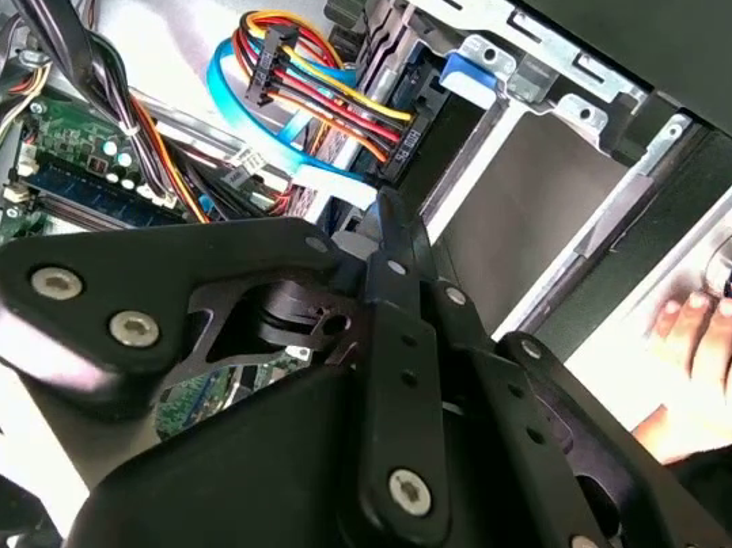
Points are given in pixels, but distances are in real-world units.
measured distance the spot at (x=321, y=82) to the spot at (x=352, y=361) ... 99 millimetres
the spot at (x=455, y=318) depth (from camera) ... 118 millimetres
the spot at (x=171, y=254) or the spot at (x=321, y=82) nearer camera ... The spot at (x=171, y=254)
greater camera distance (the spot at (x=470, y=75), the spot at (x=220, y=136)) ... The spot at (x=220, y=136)
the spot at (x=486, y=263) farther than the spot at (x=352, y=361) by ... 177 millimetres
